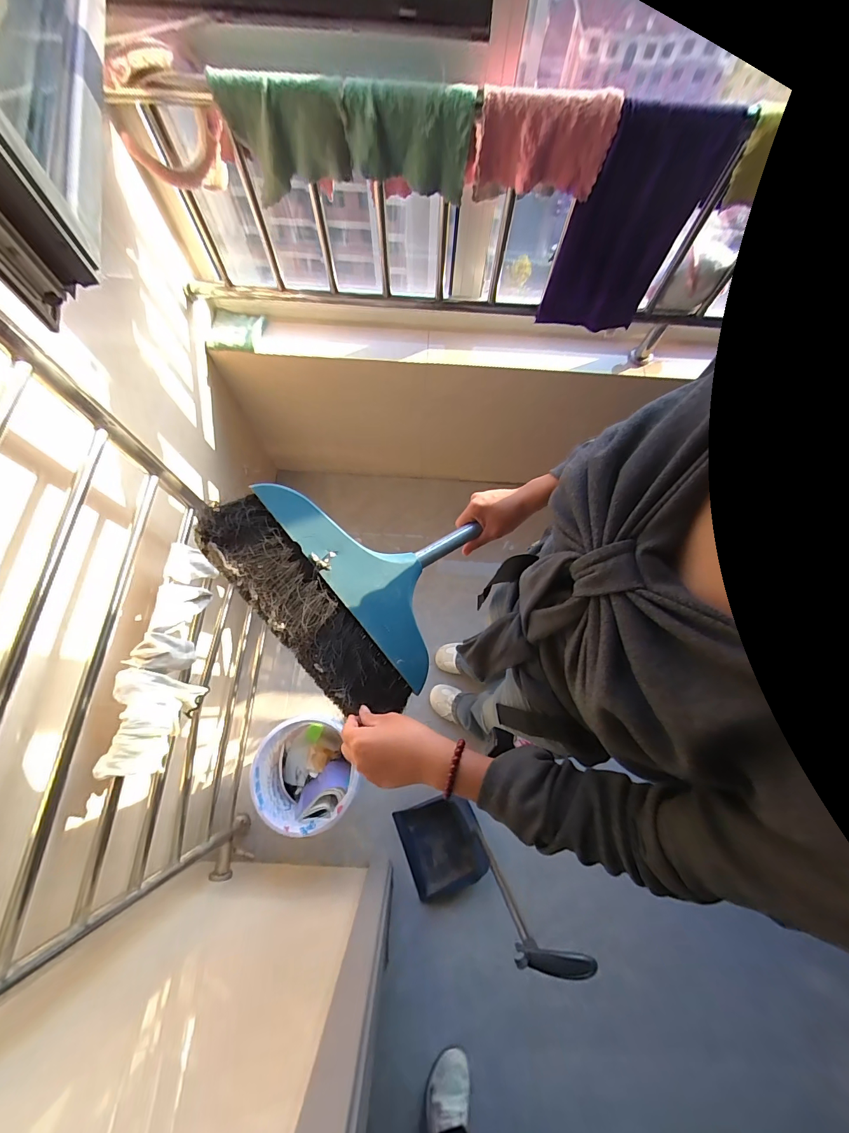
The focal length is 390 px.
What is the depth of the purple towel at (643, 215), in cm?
78.2
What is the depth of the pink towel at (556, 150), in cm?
65.8
